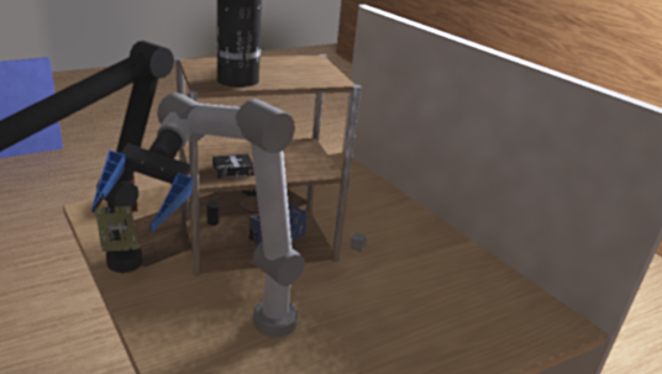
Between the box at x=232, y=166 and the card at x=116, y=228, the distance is 0.49 m.
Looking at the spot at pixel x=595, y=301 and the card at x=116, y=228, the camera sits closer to the card at x=116, y=228.
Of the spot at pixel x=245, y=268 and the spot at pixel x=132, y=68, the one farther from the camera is the spot at pixel x=245, y=268.
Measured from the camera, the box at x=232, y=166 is 1.33 m away.
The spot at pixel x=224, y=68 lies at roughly 1.21 m from the camera.
